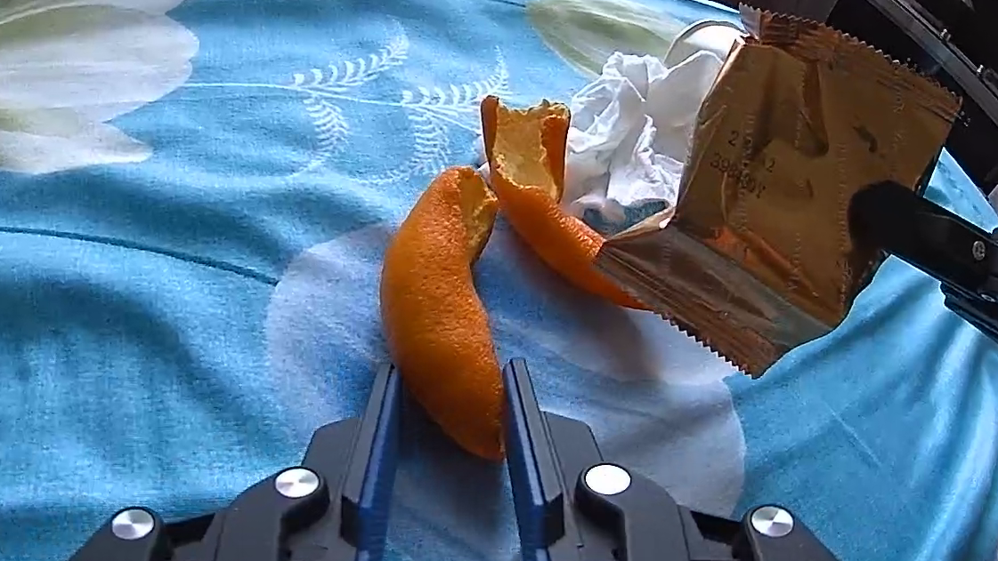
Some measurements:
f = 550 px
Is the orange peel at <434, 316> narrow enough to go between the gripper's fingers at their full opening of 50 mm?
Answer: Yes
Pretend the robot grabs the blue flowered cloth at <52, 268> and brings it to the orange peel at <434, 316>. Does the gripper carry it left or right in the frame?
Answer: right
